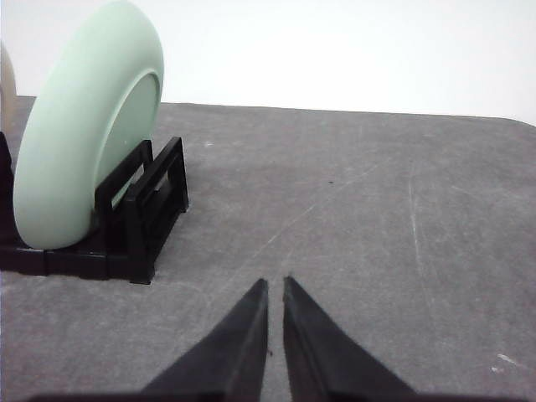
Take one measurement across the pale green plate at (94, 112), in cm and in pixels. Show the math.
Actual size ≈ 17.1 cm
Edges: (25, 241), (147, 19)
Size in the image = sqrt((147 - 25)^2 + (241 - 19)^2) = 253 px
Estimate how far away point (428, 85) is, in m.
0.67
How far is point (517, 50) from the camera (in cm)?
63.3
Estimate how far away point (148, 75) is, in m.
0.30
